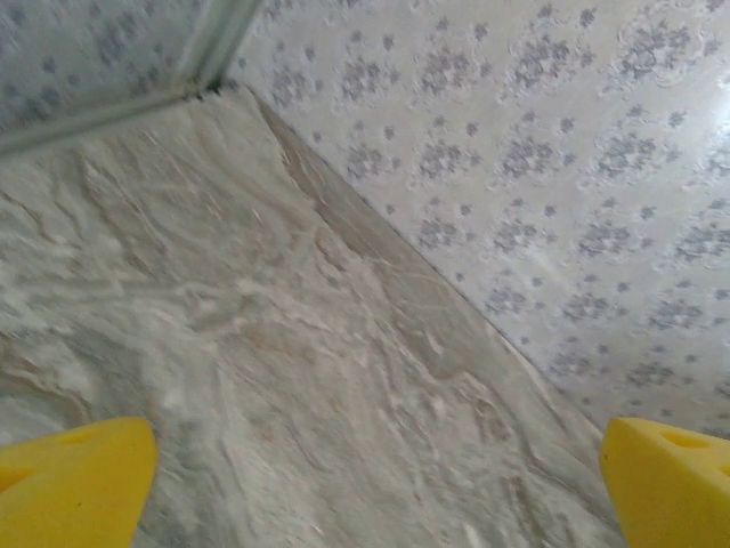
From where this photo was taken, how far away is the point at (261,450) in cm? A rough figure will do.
The camera is 29 cm from the point at (261,450).
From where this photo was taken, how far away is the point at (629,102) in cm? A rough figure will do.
The camera is 39 cm from the point at (629,102).
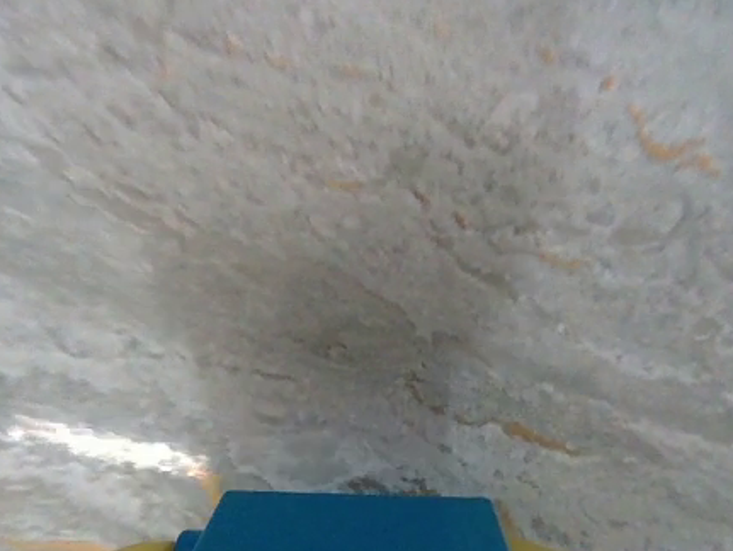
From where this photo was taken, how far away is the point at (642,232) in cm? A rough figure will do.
The camera is 10 cm from the point at (642,232).
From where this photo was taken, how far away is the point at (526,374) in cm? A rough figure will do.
The camera is 10 cm from the point at (526,374).
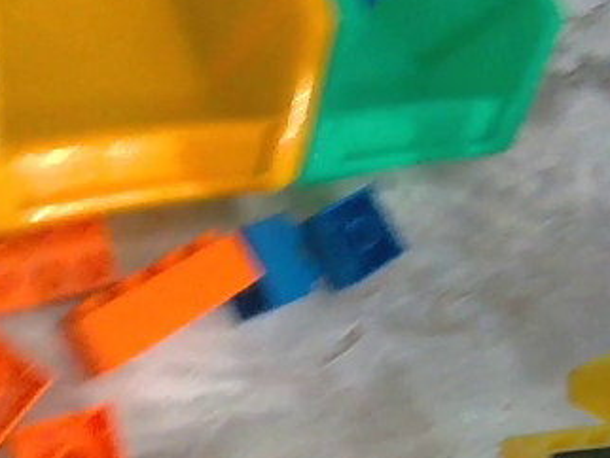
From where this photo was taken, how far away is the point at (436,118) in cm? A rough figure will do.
The camera is 31 cm from the point at (436,118).
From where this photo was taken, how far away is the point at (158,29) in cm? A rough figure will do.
The camera is 30 cm from the point at (158,29).
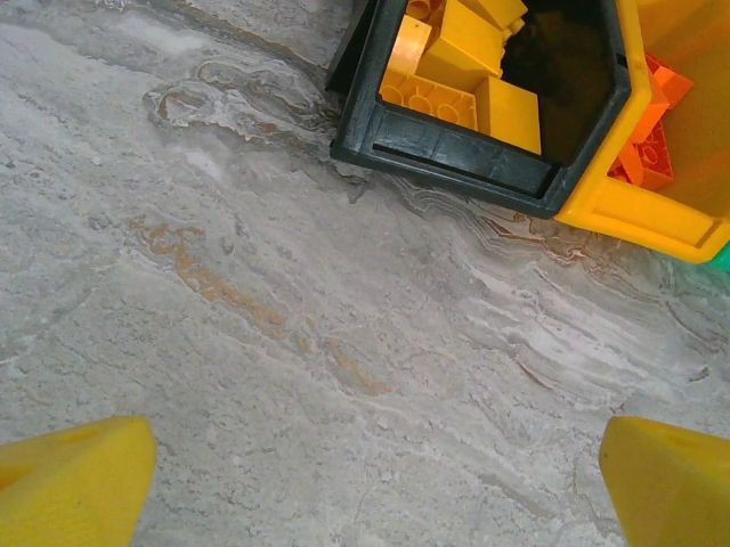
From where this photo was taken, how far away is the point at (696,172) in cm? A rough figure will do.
The camera is 28 cm from the point at (696,172).
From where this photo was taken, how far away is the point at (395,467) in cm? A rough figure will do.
The camera is 19 cm from the point at (395,467).
